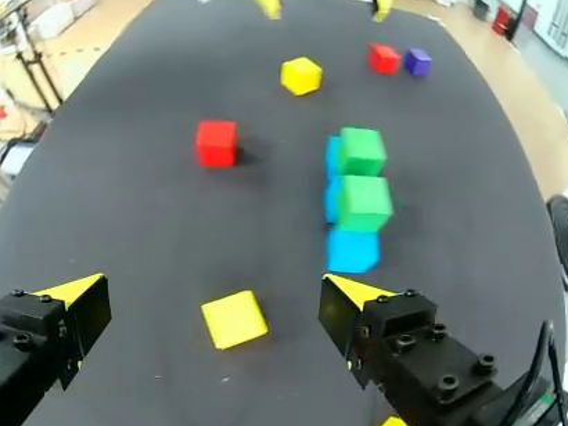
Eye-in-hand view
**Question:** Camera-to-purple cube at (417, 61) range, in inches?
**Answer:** 14

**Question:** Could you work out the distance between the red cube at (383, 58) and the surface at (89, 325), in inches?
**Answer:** 17

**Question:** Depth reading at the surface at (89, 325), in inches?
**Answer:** 3

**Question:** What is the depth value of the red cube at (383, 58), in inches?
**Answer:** 14

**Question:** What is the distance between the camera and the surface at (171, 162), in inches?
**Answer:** 10

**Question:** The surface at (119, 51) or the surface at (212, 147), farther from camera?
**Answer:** surface at (119, 51)

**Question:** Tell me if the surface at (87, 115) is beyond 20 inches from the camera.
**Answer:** Nope

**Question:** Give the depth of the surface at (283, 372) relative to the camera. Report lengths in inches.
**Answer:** 7

